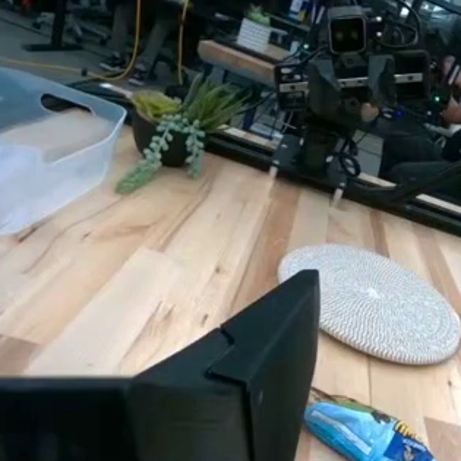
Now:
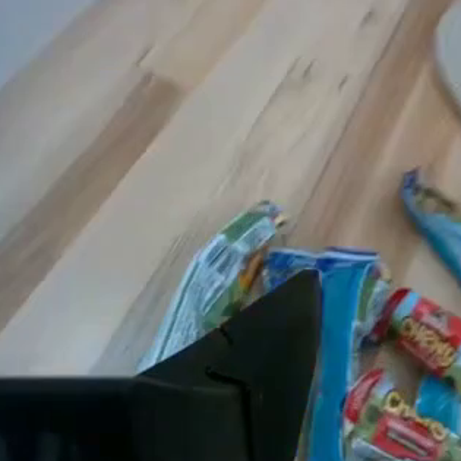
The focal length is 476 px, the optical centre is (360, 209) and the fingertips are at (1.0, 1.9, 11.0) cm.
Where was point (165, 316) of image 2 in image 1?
out of view
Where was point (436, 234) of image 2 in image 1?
[324, 424]
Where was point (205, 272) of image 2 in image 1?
out of view
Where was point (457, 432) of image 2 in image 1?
out of view
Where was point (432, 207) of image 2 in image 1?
[313, 398]
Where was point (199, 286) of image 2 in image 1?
out of view
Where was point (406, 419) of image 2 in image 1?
out of view
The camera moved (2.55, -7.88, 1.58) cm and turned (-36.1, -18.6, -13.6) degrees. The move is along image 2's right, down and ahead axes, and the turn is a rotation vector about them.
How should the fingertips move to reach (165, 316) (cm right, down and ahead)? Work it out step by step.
Same point in image 1: out of view, so can't triangulate
Depth by eye ≈ 25.3 cm
Right of the camera = (x − centre x) × depth / focal length = (165 − 360) × 25.3 / 476 = -10.4 cm
Down from the camera = (y − centre y) × depth / focal length = (316 − 209) × 25.3 / 476 = 5.7 cm
From the fingertips = (right, down, depth) − fingertips = (-10.4, 5.7, 25.3) − (1.0, 1.9, 11.0) = (-11.4, 3.8, 14.3) cm
Between the fingers? no
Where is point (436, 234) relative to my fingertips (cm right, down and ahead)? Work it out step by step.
Same point in image 1: (324, 424)
Lens distortion: small
Without the rotation = (324, 424) rotated by (36.1, 18.6, 13.6) degrees = (470, 116)
Shift in y = 116 − 234 = -118 px
Pixels from centre = 116 − 209 = -93 px
Depth = (focal length × move down − pixels from centre × move ahead) / shift = (476 × (-7.88) − (-93) × 1.58) / (-118) = (-3750.88 − (-146.94)) / (-118) = -3603.94 / (-118) = 30.5 cm
Right of the camera = (x − centre x) × depth / focal length = (436 − 360) × 30.5 / 476 = 4.9 cm
Down from the camera = (y − centre y) × depth / focal length = (234 − 209) × 30.5 / 476 = 1.6 cm
From the fingertips = (right, down, depth) − fingertips = (4.9, 1.6, 30.5) − (1.0, 1.9, 11.0) = (3.9, -0.3, 19.5) cm
Between the fingers? no
